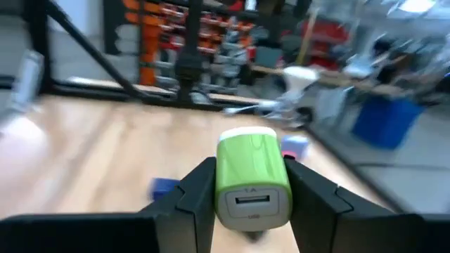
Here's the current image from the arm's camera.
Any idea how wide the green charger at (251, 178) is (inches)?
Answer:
1.0
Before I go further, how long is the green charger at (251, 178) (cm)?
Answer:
4.3
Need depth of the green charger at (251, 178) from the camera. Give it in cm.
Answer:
7.9
